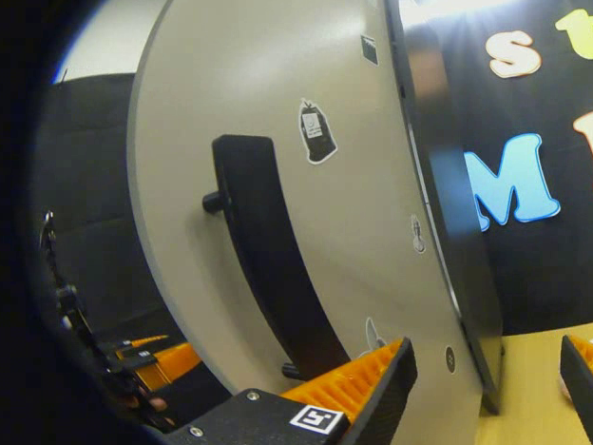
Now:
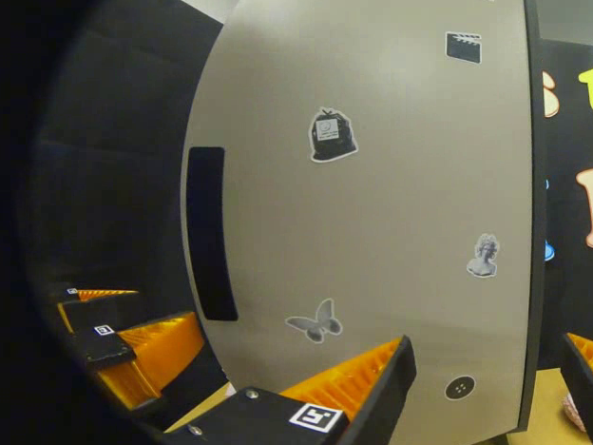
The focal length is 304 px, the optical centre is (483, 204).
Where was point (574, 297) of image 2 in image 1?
[590, 250]
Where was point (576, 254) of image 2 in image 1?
[584, 204]
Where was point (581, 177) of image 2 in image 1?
[577, 124]
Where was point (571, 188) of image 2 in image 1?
[569, 137]
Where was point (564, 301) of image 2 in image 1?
[579, 256]
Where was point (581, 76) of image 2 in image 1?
[558, 24]
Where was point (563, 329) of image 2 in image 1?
[586, 282]
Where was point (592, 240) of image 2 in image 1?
out of view
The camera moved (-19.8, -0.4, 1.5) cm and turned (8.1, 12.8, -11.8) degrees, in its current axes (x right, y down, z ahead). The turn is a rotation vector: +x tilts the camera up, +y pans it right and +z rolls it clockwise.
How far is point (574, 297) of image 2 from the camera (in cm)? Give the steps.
Same point in image 1: (590, 250)
Lens distortion: too large to triangulate
Depth: about 86.7 cm
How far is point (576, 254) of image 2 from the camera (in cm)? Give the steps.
Same point in image 1: (584, 204)
Lens distortion: too large to triangulate
Depth: about 90.1 cm
